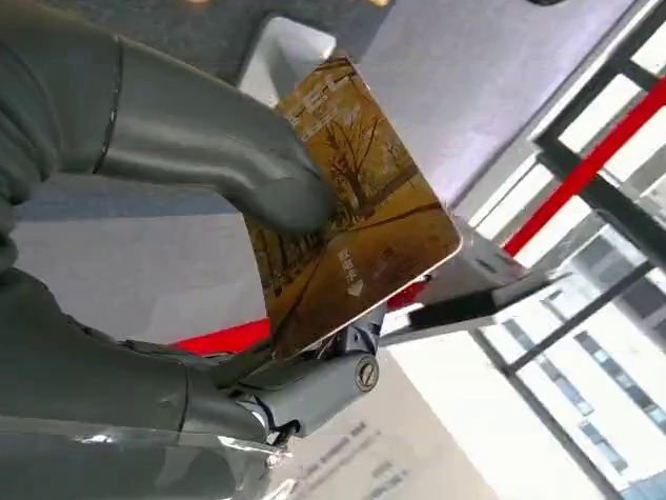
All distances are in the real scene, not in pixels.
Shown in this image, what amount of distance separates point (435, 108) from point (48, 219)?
5.909 feet

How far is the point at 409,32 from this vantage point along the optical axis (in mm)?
1806

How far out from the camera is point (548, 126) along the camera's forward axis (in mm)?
3326

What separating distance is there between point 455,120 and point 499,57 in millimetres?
382

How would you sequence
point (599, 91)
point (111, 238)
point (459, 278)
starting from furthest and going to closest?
point (599, 91)
point (111, 238)
point (459, 278)

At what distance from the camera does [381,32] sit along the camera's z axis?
5.616ft

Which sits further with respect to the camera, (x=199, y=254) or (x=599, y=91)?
(x=599, y=91)

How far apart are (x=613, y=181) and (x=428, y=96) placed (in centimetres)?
169.3

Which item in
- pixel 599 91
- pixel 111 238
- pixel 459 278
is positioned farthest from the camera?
pixel 599 91

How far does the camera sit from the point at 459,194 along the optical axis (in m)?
3.460

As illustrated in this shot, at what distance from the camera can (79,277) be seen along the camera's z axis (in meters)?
1.654

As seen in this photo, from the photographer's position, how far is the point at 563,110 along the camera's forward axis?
325.4cm

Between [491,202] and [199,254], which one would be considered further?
[491,202]

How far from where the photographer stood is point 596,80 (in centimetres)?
314.1

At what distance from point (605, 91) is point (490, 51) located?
1413 mm

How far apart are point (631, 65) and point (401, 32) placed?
2157 mm

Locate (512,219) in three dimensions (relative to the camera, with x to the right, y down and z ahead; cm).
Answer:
(141.4, -24.0, 358.9)

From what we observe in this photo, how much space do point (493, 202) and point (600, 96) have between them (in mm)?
998

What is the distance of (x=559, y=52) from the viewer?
8.839ft

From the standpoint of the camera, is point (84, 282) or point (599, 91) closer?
point (84, 282)

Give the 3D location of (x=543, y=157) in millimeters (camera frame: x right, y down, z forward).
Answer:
(1557, -686, 3374)

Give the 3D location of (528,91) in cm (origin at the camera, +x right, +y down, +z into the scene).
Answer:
(121.2, -98.6, 282.2)

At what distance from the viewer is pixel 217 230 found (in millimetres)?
1905
